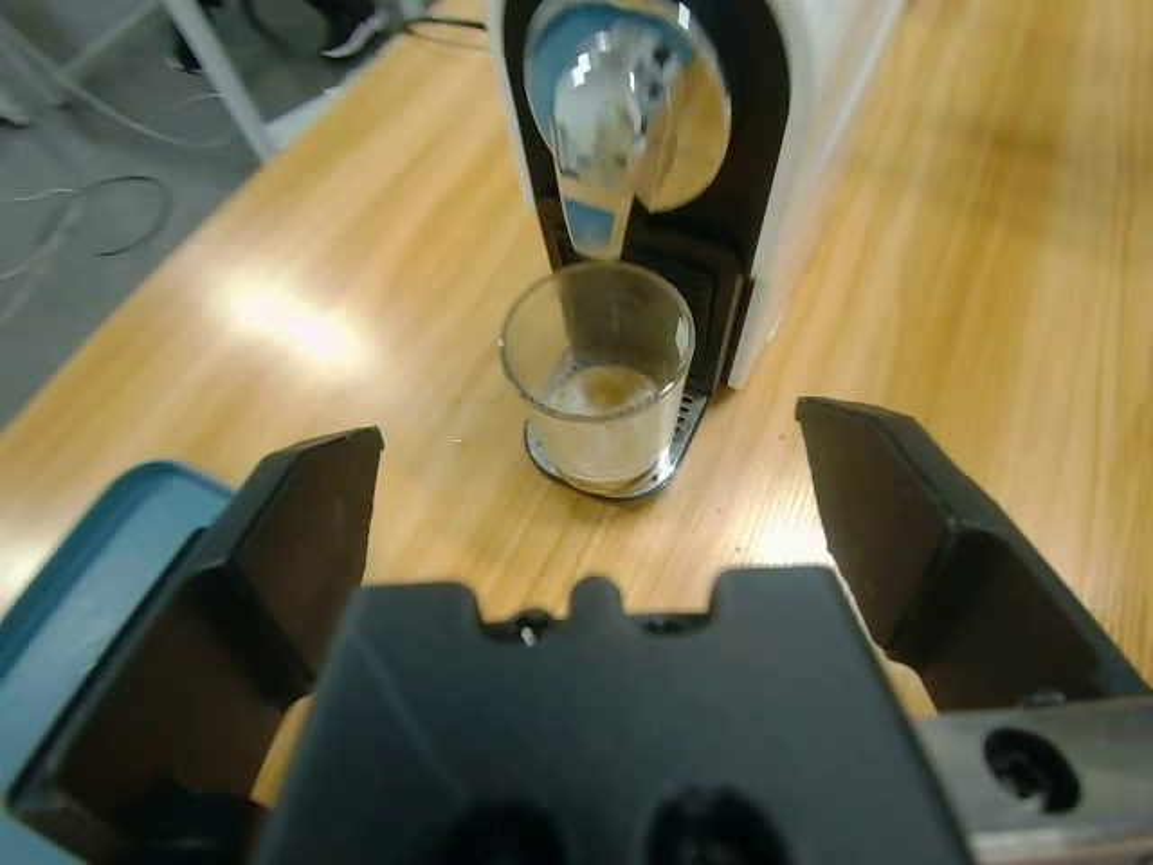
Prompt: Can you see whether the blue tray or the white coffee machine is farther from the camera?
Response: The blue tray

